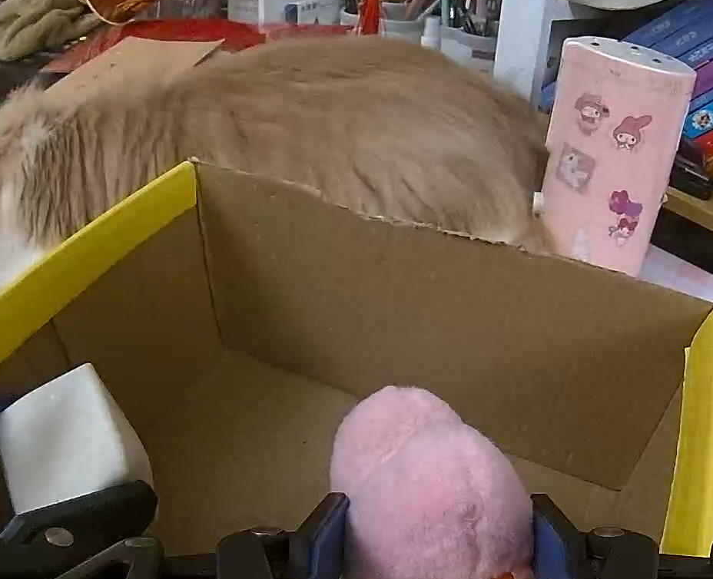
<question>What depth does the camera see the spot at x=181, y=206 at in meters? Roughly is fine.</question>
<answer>0.26</answer>
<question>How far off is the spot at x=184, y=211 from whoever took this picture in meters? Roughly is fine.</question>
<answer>0.26</answer>
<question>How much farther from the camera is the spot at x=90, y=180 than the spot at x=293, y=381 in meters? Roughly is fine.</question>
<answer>0.05</answer>
